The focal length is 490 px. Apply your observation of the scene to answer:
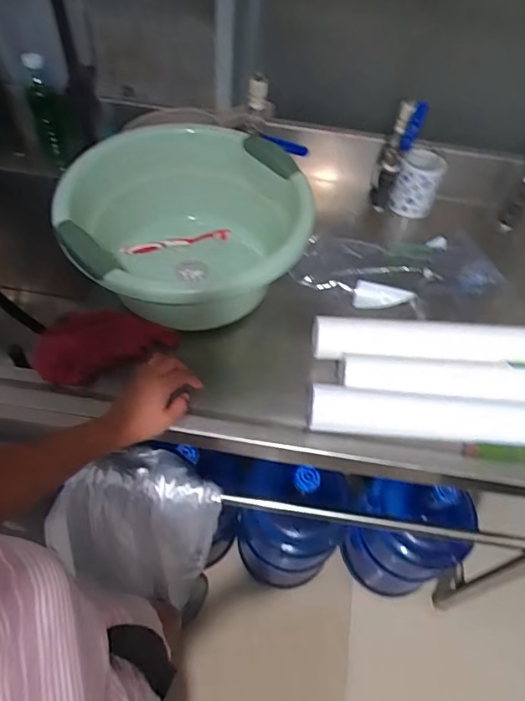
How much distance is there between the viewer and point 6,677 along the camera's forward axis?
26.1 cm

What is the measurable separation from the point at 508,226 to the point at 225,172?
0.561 m

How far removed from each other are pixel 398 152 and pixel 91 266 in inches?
22.01

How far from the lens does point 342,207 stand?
3.176 feet

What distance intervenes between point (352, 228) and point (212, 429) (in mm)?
523

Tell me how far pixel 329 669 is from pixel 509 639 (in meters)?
0.491

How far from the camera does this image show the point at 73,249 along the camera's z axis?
0.631 m

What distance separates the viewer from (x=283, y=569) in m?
1.178

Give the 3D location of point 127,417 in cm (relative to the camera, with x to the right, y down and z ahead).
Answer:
(-17.0, 8.5, 61.6)

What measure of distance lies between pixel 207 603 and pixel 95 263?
108.5 cm

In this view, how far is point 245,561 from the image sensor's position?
1347 mm

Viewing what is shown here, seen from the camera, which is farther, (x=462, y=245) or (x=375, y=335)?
(x=462, y=245)

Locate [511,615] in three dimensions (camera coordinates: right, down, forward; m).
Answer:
(0.681, 0.727, 1.335)

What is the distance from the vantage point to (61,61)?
2.938 feet

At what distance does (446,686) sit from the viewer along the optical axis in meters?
1.285

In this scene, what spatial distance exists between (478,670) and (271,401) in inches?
44.36

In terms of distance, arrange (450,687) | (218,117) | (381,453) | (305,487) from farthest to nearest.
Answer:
1. (450,687)
2. (305,487)
3. (218,117)
4. (381,453)

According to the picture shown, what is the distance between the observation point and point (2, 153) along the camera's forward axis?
1.023 metres

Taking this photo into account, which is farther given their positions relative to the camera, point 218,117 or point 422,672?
point 422,672

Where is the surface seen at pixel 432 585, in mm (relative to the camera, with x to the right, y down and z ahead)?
(492, 678, 1410)

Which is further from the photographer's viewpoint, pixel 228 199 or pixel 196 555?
pixel 196 555

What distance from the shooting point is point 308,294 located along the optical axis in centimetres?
80.9

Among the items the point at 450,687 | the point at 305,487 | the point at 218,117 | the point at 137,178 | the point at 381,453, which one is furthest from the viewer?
the point at 450,687
